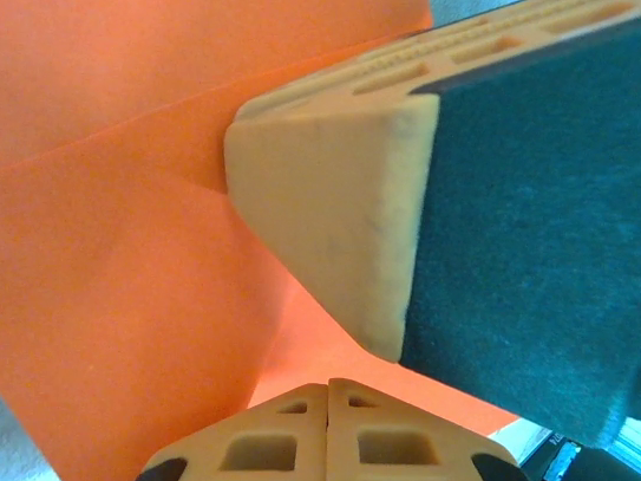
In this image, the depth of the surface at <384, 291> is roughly 6 centimeters.
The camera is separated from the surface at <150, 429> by 9 centimeters.
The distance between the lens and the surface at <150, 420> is 9 centimeters.
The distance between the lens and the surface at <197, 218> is 8 centimeters.
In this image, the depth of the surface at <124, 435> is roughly 9 centimeters.
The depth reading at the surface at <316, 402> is 8 centimeters.
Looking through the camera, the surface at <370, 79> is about 6 centimeters away.
